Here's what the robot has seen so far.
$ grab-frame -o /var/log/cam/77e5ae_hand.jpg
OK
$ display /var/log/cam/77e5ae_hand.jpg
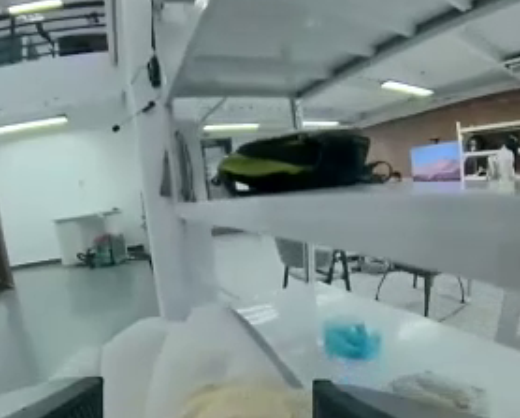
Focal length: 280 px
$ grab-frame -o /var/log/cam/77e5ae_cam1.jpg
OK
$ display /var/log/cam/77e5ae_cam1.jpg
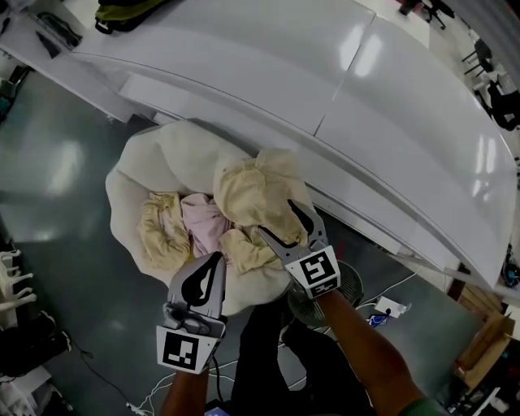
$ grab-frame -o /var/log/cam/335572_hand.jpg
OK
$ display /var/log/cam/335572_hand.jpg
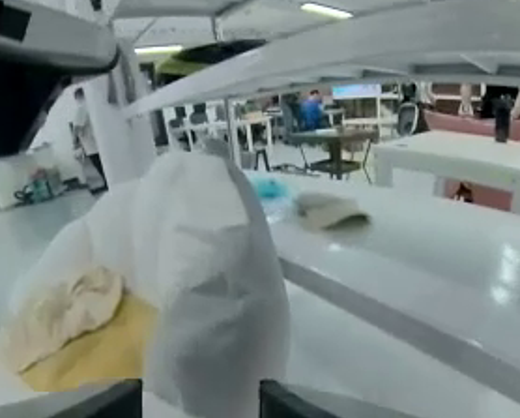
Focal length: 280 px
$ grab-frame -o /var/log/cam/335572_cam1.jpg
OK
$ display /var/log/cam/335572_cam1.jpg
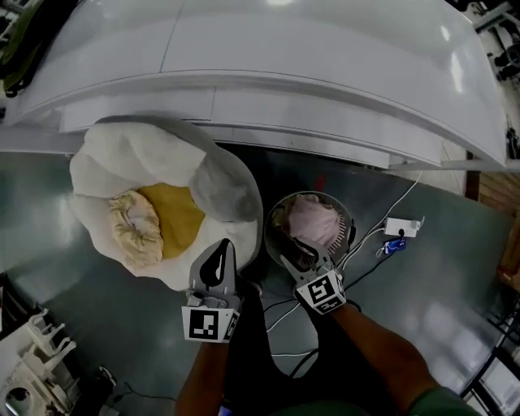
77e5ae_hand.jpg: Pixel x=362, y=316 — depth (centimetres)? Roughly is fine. Its depth is about 86 cm.
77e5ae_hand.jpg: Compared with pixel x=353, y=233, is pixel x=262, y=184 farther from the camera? yes
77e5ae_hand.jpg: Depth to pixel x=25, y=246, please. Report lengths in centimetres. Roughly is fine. Close to 353 cm.
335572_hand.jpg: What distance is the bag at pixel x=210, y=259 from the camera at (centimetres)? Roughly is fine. Approximately 38 cm.
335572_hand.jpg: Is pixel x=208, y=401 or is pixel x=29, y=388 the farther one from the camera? Pixel x=29, y=388 sits farther back.
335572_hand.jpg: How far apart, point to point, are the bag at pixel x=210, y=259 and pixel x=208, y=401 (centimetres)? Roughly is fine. approx 19 cm
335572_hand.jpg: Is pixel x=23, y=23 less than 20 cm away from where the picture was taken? yes
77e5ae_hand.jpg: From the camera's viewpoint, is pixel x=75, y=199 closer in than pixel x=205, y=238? no
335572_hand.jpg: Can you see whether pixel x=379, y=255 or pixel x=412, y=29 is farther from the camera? I'd go with pixel x=379, y=255.
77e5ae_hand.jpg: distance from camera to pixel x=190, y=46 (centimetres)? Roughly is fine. I'd say 60 cm.
